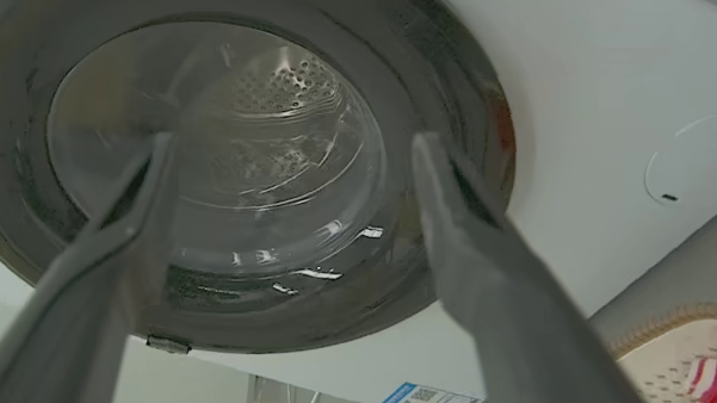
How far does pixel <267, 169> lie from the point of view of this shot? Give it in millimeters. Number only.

600

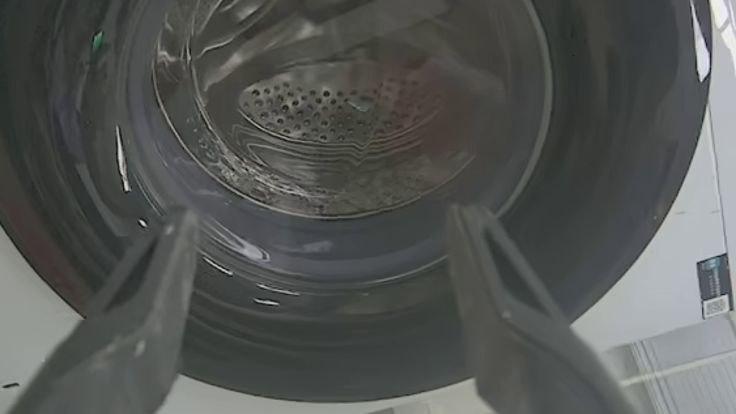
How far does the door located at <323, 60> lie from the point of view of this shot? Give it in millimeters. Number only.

493

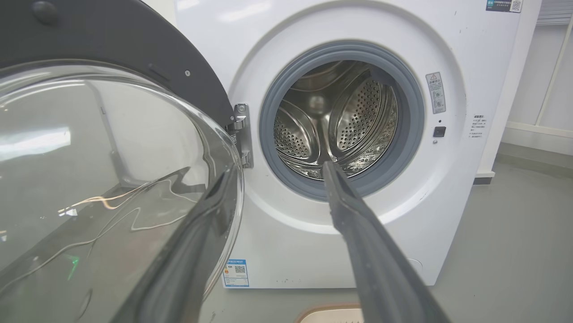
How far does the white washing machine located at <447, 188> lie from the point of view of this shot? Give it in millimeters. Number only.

484

